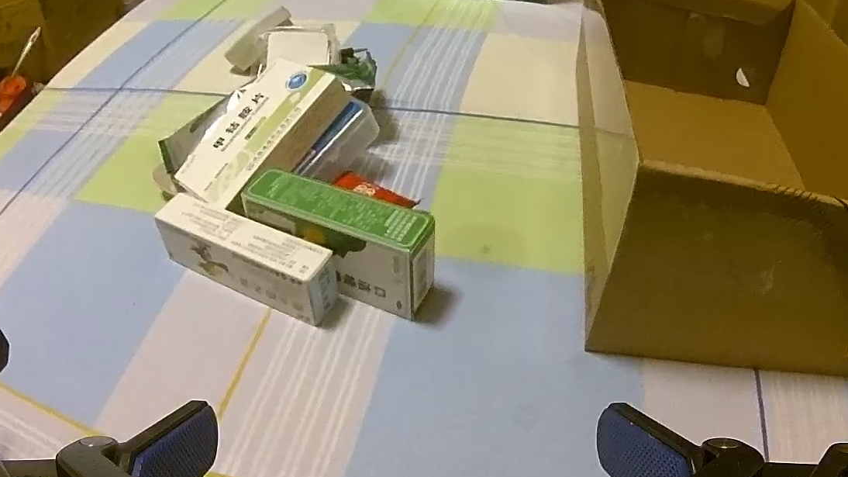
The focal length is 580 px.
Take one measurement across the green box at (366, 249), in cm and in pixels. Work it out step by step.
True size ≈ 11.7 cm
Endpoints: (247, 216), (434, 269)
Size in the image = √((434 - 247)² + (269 - 216)²) = 194 px
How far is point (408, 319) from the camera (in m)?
0.34
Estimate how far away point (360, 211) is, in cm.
31.7
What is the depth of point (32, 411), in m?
0.29
